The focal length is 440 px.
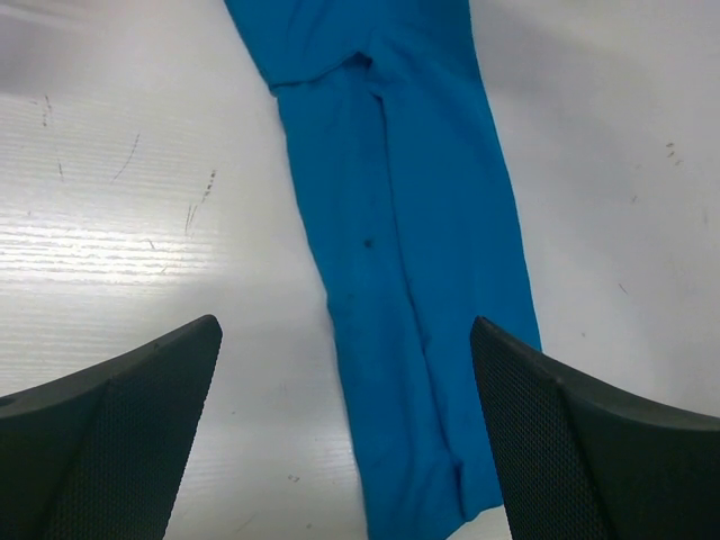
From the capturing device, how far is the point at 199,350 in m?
0.131

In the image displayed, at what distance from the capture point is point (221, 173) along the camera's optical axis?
0.315 metres

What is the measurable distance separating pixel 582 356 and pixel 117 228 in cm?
42.1

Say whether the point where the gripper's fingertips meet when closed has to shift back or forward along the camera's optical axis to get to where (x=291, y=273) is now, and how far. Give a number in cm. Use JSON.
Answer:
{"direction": "forward", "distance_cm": 18.2}

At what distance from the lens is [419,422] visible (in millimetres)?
358

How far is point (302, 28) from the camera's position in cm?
33.6

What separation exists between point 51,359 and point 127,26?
22.5 centimetres

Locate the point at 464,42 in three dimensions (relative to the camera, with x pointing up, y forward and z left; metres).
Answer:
(0.204, 0.385, -0.091)

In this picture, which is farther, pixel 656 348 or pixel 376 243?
pixel 656 348

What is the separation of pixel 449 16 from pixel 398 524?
0.428 m

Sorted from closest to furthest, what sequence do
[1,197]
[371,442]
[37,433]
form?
[37,433] < [1,197] < [371,442]

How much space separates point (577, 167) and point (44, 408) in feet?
1.551

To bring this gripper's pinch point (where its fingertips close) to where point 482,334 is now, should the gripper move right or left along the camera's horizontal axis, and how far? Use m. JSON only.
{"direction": "right", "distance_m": 0.043}

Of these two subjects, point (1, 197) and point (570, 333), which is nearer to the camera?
point (1, 197)

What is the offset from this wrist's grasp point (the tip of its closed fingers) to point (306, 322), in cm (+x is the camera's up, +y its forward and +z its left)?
(-2.0, 18.5, 3.4)

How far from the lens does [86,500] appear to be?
0.078m

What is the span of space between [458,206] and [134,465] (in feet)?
1.077

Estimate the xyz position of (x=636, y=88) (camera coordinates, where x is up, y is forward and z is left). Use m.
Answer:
(0.201, 0.473, -0.299)

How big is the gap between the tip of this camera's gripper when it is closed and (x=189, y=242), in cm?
19.7

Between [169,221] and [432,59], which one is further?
[432,59]

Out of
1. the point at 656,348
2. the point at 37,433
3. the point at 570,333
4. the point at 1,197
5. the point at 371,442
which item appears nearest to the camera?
the point at 37,433

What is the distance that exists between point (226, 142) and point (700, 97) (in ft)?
1.778

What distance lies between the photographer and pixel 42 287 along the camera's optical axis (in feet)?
0.899

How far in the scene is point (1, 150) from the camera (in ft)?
0.882

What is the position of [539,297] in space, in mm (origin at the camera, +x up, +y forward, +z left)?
(-22, 416, -169)

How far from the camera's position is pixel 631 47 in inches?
18.58

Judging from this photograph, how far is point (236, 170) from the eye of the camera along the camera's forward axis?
0.319 meters
